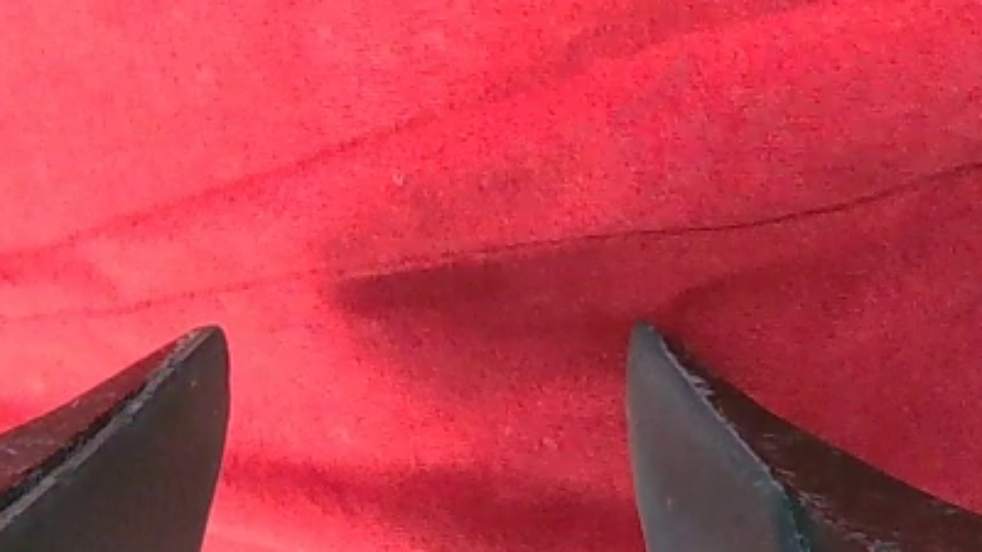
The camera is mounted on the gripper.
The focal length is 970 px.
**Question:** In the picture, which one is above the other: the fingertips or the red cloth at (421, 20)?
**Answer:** the red cloth at (421, 20)

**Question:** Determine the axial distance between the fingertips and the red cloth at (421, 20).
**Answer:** roughly 41 mm

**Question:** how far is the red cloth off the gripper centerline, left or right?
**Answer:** left 1 mm

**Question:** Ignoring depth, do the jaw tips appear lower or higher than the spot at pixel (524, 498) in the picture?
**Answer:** higher

